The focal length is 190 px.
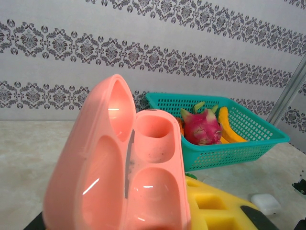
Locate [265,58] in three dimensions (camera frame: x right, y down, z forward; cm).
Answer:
(41.6, -20.9, 66.9)

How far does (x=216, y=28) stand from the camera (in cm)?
54.5

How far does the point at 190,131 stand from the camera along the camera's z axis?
1.657 feet

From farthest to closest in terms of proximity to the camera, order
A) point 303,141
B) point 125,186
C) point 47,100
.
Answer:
1. point 303,141
2. point 47,100
3. point 125,186

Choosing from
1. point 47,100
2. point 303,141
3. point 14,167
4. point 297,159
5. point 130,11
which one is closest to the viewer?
point 14,167

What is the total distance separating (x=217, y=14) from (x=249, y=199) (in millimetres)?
485

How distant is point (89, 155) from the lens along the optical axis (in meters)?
0.05

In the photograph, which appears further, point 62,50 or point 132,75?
point 132,75

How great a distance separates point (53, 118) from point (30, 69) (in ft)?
0.46

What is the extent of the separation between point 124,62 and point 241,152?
0.39 meters

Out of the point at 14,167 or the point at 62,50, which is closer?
the point at 14,167

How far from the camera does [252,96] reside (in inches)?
29.64

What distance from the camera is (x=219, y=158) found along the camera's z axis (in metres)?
0.45

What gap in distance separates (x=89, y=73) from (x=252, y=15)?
0.51 m

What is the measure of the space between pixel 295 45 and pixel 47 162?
88.2cm

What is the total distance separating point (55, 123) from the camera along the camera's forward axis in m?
0.51

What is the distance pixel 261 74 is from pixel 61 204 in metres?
0.81

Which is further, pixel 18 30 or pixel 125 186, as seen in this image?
pixel 18 30

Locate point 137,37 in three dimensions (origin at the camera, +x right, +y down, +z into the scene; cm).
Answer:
(-3.2, -20.3, 48.1)

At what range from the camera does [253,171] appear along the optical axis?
518 mm

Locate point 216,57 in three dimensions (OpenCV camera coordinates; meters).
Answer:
(0.213, -0.188, 0.596)

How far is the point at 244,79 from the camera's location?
2.251ft

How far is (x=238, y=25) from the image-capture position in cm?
56.3
